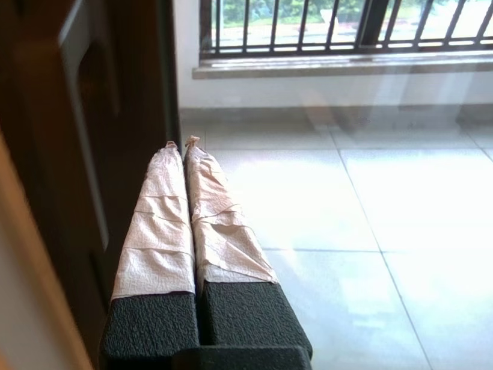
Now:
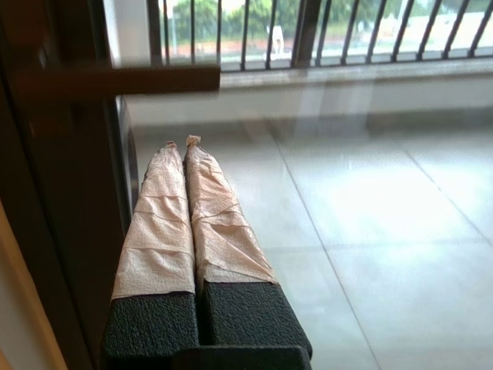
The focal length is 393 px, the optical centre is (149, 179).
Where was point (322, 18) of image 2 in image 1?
[394, 0]
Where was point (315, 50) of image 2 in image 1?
[383, 34]
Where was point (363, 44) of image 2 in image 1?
[440, 28]
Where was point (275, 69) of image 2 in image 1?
[335, 53]
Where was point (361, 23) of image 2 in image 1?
[438, 5]
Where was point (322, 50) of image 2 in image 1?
[391, 33]
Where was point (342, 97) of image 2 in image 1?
[414, 85]
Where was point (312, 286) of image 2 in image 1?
[366, 293]
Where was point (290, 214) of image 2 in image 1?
[343, 212]
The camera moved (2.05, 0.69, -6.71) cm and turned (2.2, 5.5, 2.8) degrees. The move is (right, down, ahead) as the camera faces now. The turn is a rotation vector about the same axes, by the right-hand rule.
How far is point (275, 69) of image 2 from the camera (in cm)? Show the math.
Match in image 1: (335, 53)
Lens distortion: small
Corrected for the turn = (335, 53) rotated by (-2.2, -5.5, -2.8) degrees = (283, 66)
Shift in x = 283 - 275 = 8 px, too small to triangulate
Estimated depth: about 190.2 cm
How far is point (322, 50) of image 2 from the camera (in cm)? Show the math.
Match in image 1: (391, 33)
Lens distortion: small
Corrected for the turn = (391, 33) rotated by (-2.2, -5.5, -2.8) degrees = (333, 47)
Shift in x = 333 - 322 = 11 px
Pixels from centre = 333 - 149 = 184 px
Depth = (focal length * move right - pixels from centre * move ahead) / shift = (393 * 2.05 - 184 * (-6.71)) / 11 = (805.65 - (-1234.64)) / 11 = 2040.29 / 11 = 185.5 cm
